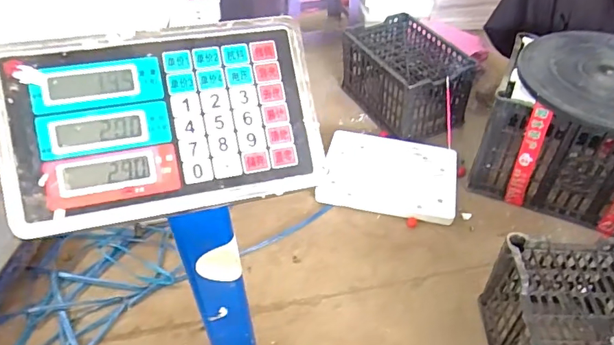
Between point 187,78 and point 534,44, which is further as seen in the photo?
point 534,44

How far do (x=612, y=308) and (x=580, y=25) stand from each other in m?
0.800

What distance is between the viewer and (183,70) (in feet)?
1.257

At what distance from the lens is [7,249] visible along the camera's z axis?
968mm

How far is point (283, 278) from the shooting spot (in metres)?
1.013

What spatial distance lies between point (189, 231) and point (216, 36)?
19.8 cm

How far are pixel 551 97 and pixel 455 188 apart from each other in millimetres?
330

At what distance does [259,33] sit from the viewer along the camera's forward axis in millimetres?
395

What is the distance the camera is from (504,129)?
1013 mm

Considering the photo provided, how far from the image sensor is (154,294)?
3.230 ft

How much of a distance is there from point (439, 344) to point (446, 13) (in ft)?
4.189

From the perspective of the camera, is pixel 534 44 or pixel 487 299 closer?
pixel 487 299

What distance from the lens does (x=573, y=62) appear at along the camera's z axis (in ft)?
3.257

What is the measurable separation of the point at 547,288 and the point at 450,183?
444 mm

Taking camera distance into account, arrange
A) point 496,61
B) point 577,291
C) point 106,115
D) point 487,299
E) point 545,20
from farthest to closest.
point 496,61 → point 545,20 → point 487,299 → point 577,291 → point 106,115

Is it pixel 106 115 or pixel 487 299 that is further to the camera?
pixel 487 299

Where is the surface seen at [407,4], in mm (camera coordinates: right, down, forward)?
(360, -598, 1639)

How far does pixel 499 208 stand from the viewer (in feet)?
3.648

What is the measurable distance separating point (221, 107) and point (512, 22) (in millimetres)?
1137

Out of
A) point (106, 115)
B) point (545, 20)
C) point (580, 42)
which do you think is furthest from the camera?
point (545, 20)

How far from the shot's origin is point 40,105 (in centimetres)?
36.7

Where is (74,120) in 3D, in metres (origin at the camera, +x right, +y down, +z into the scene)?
(-0.177, -0.040, 0.371)

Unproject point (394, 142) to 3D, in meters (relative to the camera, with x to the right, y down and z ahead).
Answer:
(0.247, -0.085, 1.289)
